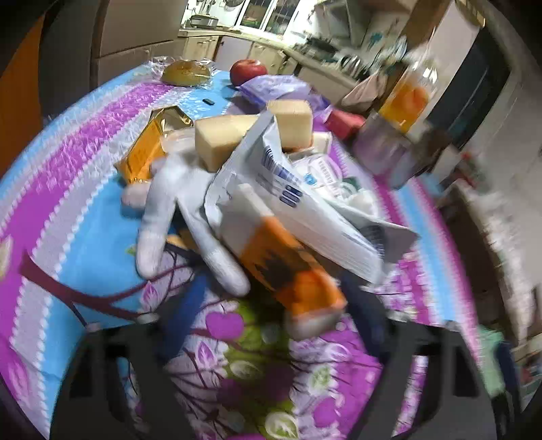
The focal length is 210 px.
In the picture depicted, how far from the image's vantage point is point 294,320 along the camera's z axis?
98mm

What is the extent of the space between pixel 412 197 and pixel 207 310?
1.398 ft

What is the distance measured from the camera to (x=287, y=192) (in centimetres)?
10.6

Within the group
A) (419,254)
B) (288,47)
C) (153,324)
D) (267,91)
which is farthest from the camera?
(288,47)

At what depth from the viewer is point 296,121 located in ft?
0.494

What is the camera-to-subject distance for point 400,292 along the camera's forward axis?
0.188 m

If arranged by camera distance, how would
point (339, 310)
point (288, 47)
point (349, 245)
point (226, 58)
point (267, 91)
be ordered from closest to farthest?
point (339, 310) → point (349, 245) → point (267, 91) → point (288, 47) → point (226, 58)

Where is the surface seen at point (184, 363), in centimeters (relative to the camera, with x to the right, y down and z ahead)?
(-5.1, 8.2, 9.3)

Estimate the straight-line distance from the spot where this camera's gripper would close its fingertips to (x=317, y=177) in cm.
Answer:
10.1

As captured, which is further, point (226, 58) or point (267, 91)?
point (226, 58)

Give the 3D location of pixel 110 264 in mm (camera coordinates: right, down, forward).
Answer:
(-111, 28, 107)

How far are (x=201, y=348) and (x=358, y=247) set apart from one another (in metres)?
0.111

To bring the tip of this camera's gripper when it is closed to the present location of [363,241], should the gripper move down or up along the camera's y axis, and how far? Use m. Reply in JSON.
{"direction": "up", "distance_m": 0.024}

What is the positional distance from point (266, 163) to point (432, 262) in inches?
12.04

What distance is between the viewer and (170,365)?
0.089m

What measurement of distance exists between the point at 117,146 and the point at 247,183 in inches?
6.80

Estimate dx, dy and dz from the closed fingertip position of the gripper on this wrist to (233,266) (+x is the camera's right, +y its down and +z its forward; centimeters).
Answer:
(-2.1, -1.1, -1.9)

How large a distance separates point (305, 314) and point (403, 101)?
498 mm

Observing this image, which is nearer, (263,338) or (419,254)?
(263,338)

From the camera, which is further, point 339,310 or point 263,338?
point 263,338

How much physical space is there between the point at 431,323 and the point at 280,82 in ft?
1.410

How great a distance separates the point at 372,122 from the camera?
295 millimetres

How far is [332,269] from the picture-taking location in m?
0.116

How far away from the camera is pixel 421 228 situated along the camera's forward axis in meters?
0.296

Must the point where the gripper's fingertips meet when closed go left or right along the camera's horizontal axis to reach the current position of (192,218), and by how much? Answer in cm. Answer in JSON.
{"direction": "left", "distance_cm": 4.6}

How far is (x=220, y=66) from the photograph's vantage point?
6.883 ft

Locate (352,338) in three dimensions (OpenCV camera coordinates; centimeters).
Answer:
(6.4, 9.2, 13.9)
